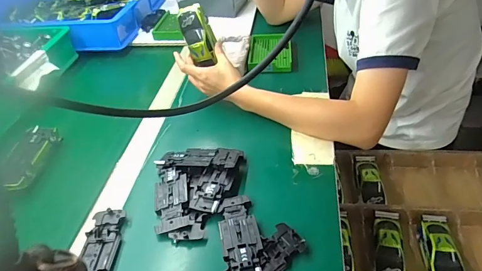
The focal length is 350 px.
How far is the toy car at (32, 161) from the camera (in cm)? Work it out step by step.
Opposite edges: (51, 127), (8, 190)
Physical size: about 12.1 cm
Size in the image = sqrt((51 - 8)^2 + (190 - 127)^2) = 76 px
Depth = focal length * physical size / size in the image = 350 * 12.1 / 76 = 55.7 cm
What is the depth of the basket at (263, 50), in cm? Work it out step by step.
Opposite edges: (248, 53), (291, 53)
Physical size: about 9.9 cm
Size in the image = 291 - 248 = 43 px
Depth = focal length * physical size / size in the image = 350 * 9.9 / 43 = 80.6 cm
